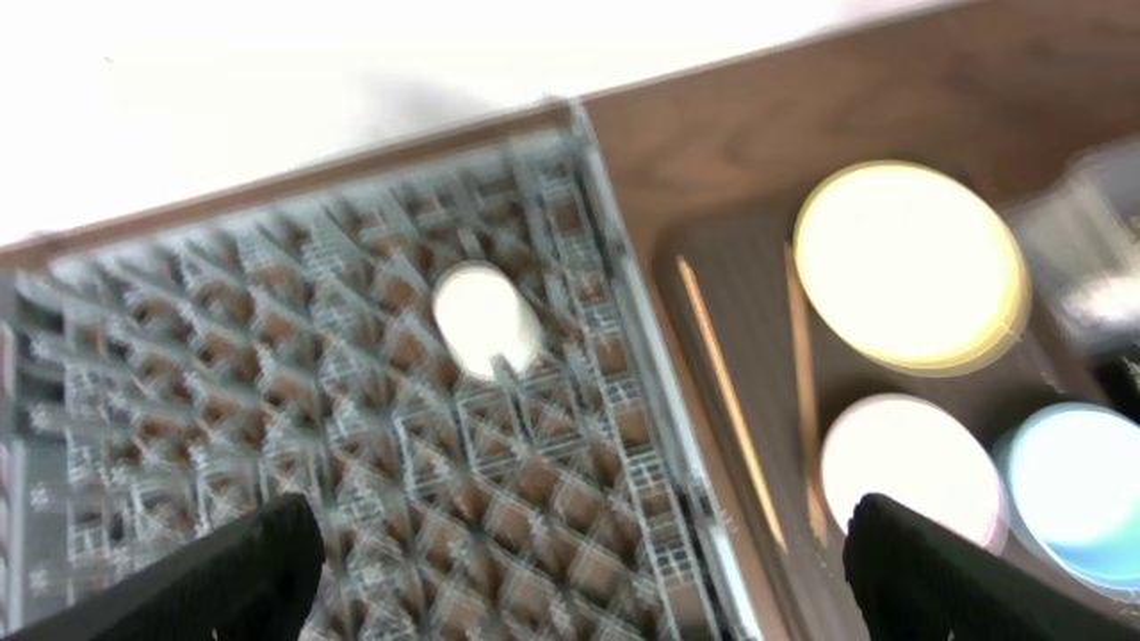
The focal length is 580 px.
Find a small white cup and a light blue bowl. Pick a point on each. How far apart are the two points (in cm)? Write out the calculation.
Small white cup: at (485, 314), depth ≈ 39.3 cm
Light blue bowl: at (1066, 456), depth ≈ 44.6 cm
Gap in the image plane ≈ 45.7 cm
Depth gap = 44.6 - 39.3 = 5.3 cm
Total distance = √(gap in the image plane² + depth gap²) = √(45.7² + 5.3²) = 46.0 cm
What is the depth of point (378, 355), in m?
0.483
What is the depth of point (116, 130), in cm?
45.1
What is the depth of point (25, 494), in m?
0.420
